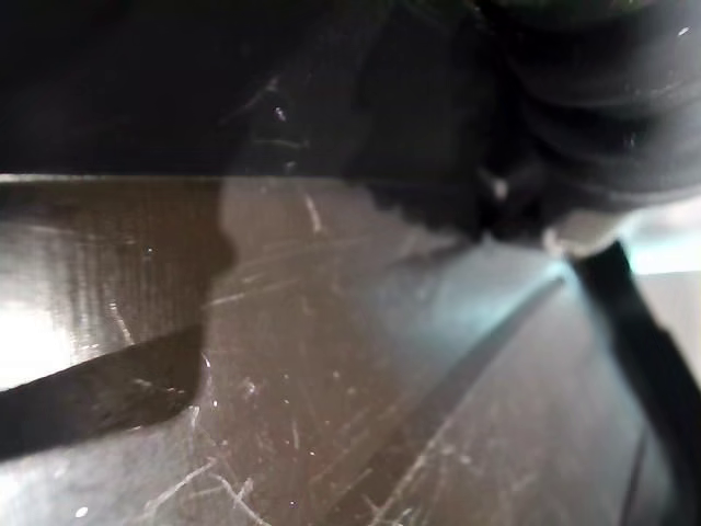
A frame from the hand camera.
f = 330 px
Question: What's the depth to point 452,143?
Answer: about 18.1 centimetres

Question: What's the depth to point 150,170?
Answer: about 11.3 centimetres

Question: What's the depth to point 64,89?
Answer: about 8.3 centimetres

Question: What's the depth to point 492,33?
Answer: about 9.6 centimetres

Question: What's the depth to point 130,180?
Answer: about 11.0 centimetres

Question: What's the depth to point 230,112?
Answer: about 13.1 centimetres

